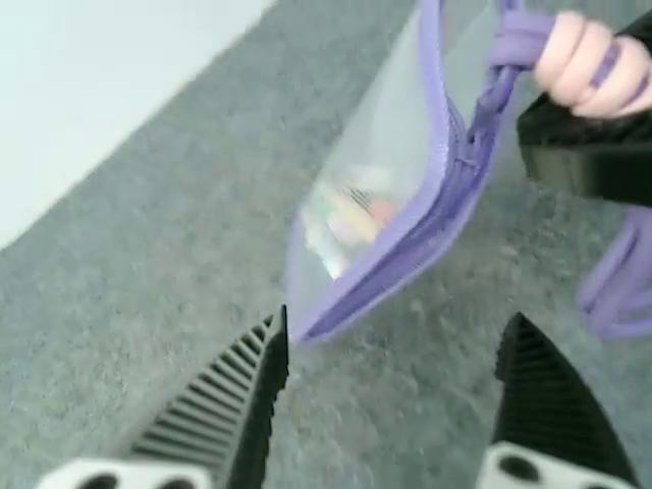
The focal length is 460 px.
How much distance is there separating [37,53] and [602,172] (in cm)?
47.1

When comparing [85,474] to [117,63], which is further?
[117,63]

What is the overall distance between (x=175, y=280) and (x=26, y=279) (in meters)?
0.17

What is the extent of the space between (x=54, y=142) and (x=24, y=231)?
0.322ft

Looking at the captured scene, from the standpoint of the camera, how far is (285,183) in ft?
1.29

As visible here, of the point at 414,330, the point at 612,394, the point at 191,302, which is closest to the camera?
the point at 612,394

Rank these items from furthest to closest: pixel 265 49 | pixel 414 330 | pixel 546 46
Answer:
1. pixel 265 49
2. pixel 414 330
3. pixel 546 46

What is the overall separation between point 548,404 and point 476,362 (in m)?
0.20

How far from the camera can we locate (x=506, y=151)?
34.1 centimetres

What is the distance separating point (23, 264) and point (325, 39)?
1.220 ft

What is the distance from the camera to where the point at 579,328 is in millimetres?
269

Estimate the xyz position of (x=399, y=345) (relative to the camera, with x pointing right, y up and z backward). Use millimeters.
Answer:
(49, -65, -296)

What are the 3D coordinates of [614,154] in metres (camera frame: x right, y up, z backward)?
(0.057, 0.018, -0.090)

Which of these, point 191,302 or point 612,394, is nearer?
point 612,394

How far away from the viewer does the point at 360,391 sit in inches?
11.36

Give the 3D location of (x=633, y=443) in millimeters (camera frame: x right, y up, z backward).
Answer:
(158, -102, -234)

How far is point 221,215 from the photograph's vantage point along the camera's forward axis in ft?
1.31

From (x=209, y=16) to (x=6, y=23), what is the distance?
0.19m

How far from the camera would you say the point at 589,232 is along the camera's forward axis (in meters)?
0.29

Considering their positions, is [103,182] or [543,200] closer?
[543,200]

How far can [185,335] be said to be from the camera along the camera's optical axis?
34.9 centimetres

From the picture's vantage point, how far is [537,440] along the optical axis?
8.2 centimetres

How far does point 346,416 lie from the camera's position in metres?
0.28
